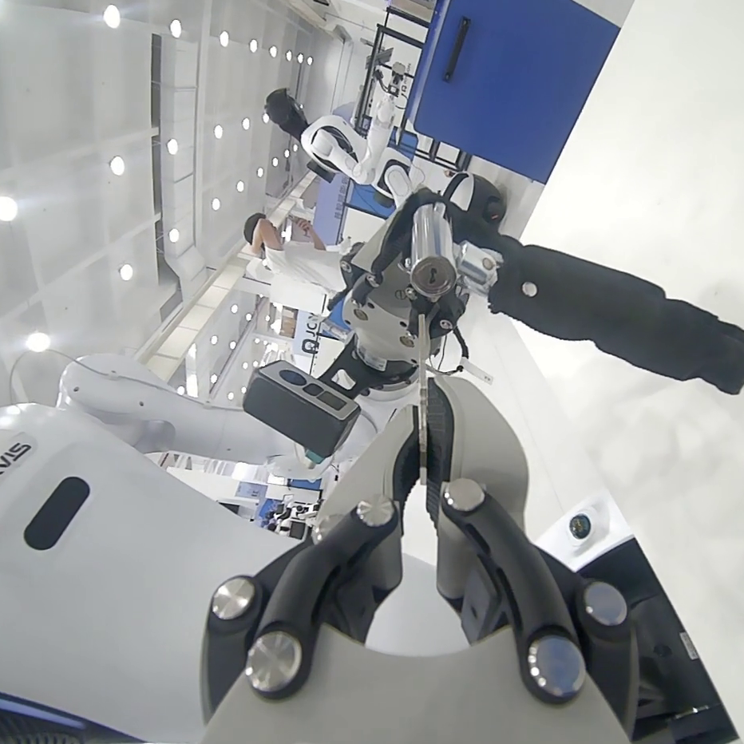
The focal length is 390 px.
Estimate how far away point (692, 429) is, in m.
0.31
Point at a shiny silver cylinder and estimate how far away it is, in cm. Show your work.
Location: (433, 262)
Opposite edges: (411, 251), (453, 251)
Size in the image = 453 - 411 = 42 px
Real size: about 1.9 cm
Distance = focal length * real size / size in the image = 390 * 1.9 / 42 = 17.6 cm
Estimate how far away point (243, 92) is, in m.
5.32
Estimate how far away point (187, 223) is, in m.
5.25
